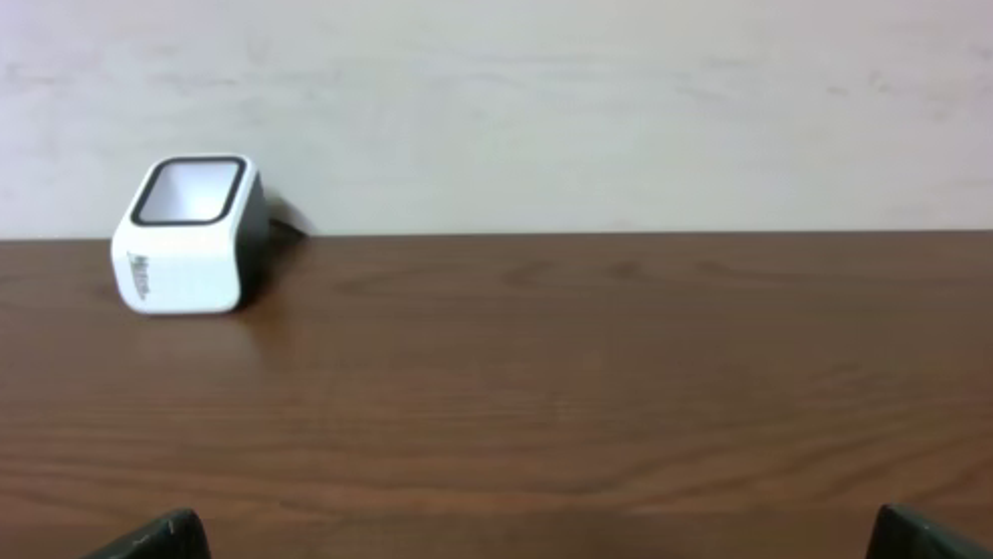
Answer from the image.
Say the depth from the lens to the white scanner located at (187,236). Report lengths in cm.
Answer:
45.1
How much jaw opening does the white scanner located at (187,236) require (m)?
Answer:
0.109
